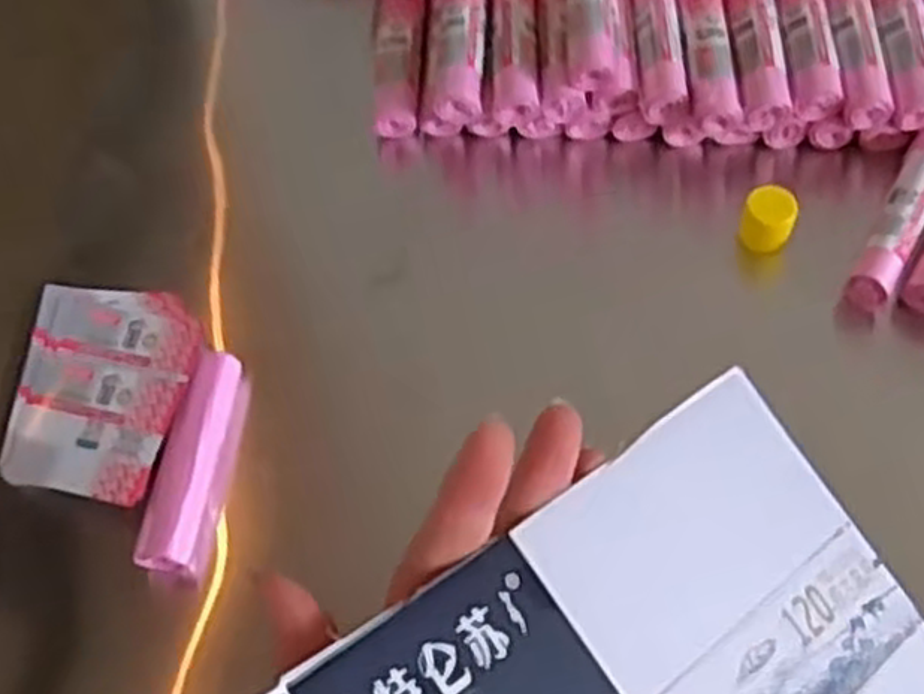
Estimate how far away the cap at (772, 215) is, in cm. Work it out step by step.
Opposite edges: (769, 183), (769, 255)
Real size ≈ 4.3 cm
Size in pixels = 255 − 183 = 72 px
Focal length ≈ 1070 px
Distance = focal length × real size ÷ size in pixels = 1070 × 4.3 ÷ 72 = 63.9 cm
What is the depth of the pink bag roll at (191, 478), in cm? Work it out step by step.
Opposite edges: (226, 352), (165, 574)
Real size ≈ 12.6 cm
Size in pixels = √((226 − 165)² + (574 − 352)²) = 230 px
Distance = focal length × real size ÷ size in pixels = 1070 × 12.6 ÷ 230 = 58.6 cm
